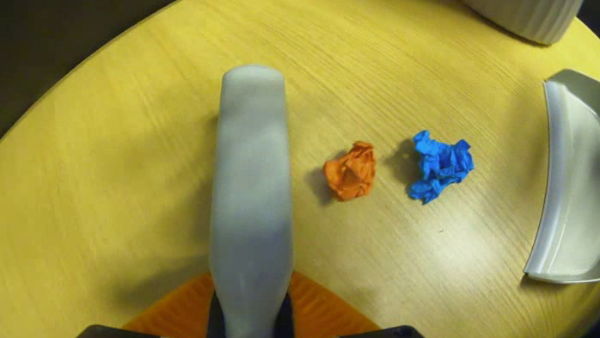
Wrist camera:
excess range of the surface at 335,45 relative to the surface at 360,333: 0.125 m
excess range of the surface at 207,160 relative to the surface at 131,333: 0.113 m
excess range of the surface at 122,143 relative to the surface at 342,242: 0.024 m
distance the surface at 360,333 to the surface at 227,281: 0.056 m
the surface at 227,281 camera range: 0.099 m
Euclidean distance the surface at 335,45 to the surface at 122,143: 0.196 m
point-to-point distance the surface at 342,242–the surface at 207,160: 0.106 m
